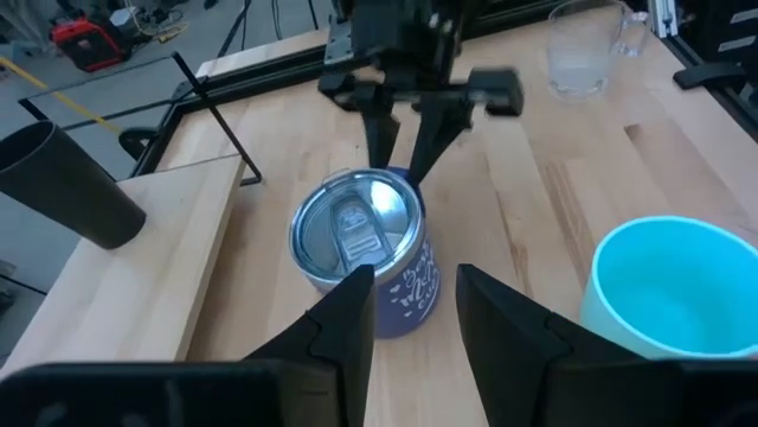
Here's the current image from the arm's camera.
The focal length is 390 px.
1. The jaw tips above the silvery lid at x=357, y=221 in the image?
No
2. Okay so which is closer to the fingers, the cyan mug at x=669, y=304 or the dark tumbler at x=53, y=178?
The cyan mug
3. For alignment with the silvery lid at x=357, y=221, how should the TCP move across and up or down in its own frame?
0.029 m to the left; 0.043 m down
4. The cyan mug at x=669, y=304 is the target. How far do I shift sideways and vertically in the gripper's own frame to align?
0.193 m to the right; 0.094 m down
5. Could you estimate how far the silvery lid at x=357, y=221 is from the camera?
0.281 m
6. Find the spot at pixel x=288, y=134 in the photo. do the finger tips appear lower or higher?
Lower
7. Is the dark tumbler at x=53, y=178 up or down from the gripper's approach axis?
Down
